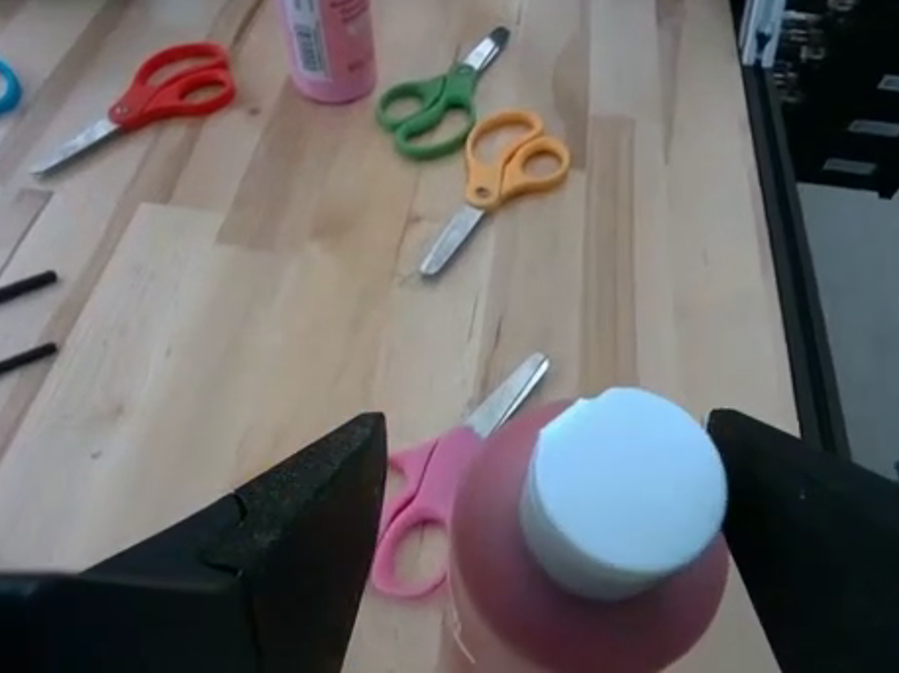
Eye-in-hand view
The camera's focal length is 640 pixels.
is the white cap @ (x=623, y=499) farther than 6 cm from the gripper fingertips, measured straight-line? No.
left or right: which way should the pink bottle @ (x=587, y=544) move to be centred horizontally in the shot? left
